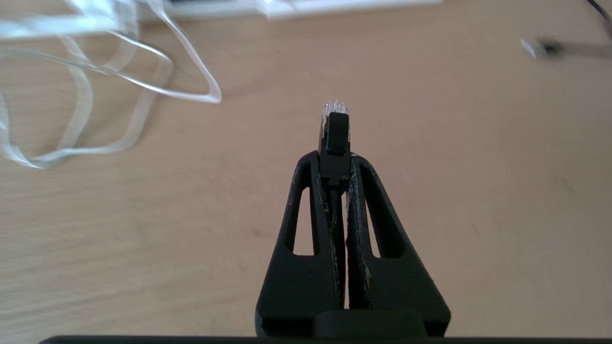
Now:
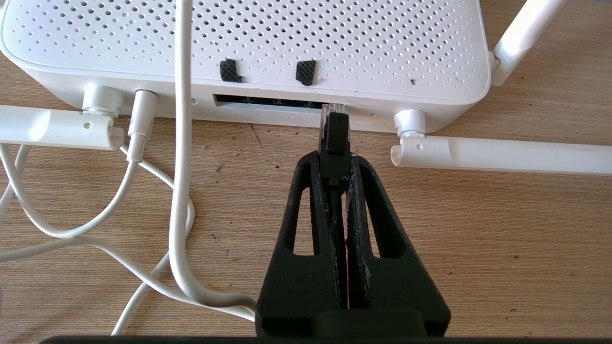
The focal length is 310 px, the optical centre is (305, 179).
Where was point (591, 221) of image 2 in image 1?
[393, 53]
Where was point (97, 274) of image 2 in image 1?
[130, 112]
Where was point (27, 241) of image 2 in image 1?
[91, 104]
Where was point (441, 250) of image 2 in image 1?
[308, 78]
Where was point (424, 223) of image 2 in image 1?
[298, 67]
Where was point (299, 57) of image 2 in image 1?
out of view
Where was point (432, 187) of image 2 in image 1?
[301, 50]
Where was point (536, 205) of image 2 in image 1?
[361, 50]
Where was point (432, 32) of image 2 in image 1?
out of view
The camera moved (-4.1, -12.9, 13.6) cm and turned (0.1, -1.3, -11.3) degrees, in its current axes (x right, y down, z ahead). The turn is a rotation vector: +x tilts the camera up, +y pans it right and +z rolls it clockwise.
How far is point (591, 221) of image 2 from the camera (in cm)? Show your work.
Same point in image 1: (393, 53)
Lens distortion: small
With the camera's turn undone = (393, 53) rotated by (-0.1, 1.3, 11.3) degrees = (424, 73)
Shift in x = 424 - 591 = -167 px
Pixels from centre = 424 - 305 = 119 px
Depth = (focal length * move right - pixels from centre * move ahead) / shift = (310 * (-4.1) - 119 * 13.6) / (-167) = (-1271 - 1618.4) / (-167) = -2889.4 / (-167) = 17.3 cm
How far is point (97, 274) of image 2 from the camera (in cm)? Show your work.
Same point in image 1: (130, 112)
Lens distortion: small
With the camera's turn undone = (130, 112) rotated by (-0.1, 1.3, 11.3) degrees = (155, 81)
Shift in y = 81 - 274 = -193 px
Pixels from centre = 81 - 179 = -98 px
Depth = (focal length * move down - pixels from centre * move ahead) / shift = (310 * (-12.9) - (-98) * 13.6) / (-193) = (-3999 - (-1332.8)) / (-193) = -2666.2 / (-193) = 13.8 cm
